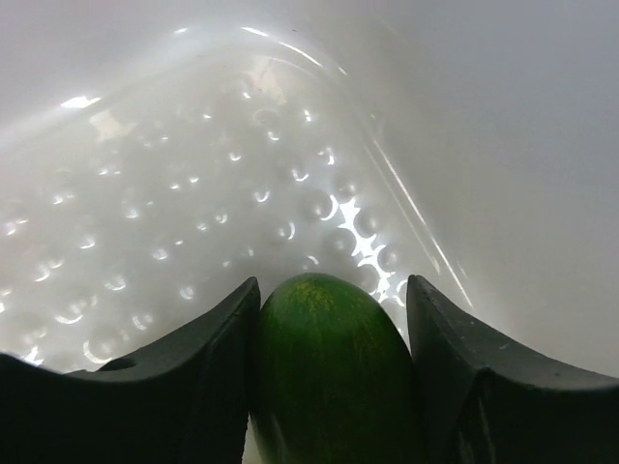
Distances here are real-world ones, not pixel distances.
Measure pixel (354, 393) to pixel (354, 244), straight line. 8.0 cm
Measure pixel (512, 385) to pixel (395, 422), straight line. 4.8 cm
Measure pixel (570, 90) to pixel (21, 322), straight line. 24.7 cm
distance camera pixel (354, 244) 17.1 cm
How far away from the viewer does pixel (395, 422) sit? 9.9 cm
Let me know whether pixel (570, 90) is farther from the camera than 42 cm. no
